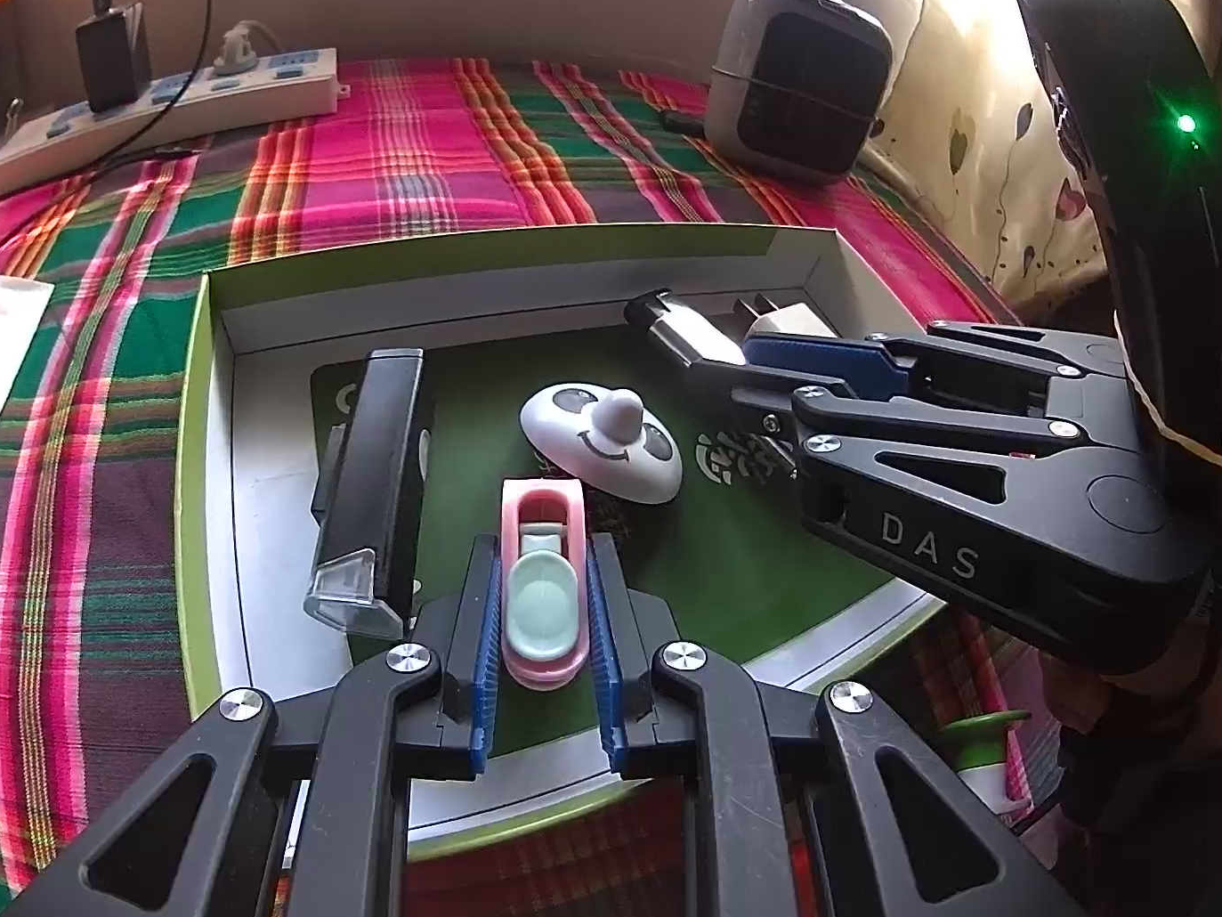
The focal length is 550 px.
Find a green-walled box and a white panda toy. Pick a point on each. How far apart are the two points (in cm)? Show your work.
Green-walled box: pixel (201, 375), depth: about 11.9 cm
White panda toy: pixel (602, 442), depth: about 13.1 cm
Gap in the image plane: about 10.1 cm
Depth gap = 13.1 - 11.9 = 1.2 cm
Distance = sqrt(gap in the image plane^2 + depth gap^2) = sqrt(10.1^2 + 1.2^2) = 10.2 cm
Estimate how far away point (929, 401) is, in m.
0.13
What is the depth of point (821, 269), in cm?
21.5
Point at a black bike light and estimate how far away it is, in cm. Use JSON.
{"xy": [375, 482], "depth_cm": 11.1}
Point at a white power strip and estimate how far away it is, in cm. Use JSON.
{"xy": [257, 99], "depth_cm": 25.6}
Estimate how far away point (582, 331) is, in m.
0.19
